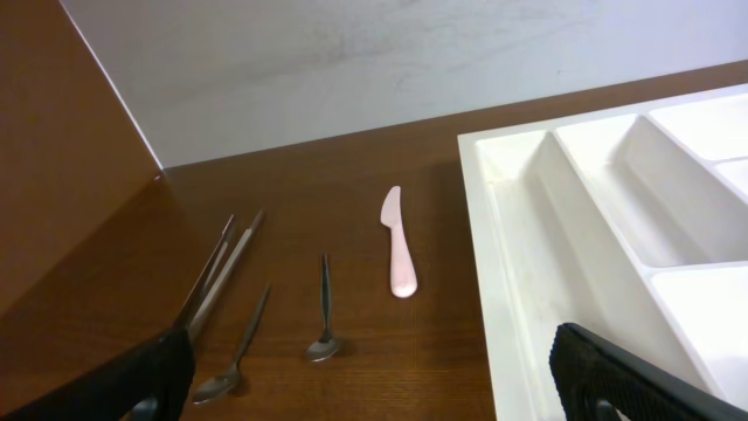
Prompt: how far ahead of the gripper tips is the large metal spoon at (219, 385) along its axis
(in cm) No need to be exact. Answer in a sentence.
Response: Along the tool axis, the large metal spoon at (219, 385) sits beyond the tool tip by 12 centimetres.

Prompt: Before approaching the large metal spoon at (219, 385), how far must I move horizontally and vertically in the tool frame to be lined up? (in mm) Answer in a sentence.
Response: The in-plane displacement from the gripper axis to the large metal spoon at (219, 385) amounts to 116 millimetres to the left and 168 millimetres down.

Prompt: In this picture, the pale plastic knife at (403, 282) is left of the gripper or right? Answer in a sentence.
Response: Measured against the claw, the pale plastic knife at (403, 282) lies right.

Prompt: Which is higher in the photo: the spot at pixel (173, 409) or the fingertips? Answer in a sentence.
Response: The fingertips are higher in the photo.

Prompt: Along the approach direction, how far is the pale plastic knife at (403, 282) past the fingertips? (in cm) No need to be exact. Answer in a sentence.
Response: Looking down the gripper's axis, the fingertips are behind the pale plastic knife at (403, 282) by 19 centimetres.

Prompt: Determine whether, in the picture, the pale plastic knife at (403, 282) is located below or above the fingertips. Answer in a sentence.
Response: In the picture, the pale plastic knife at (403, 282) is above the fingertips.

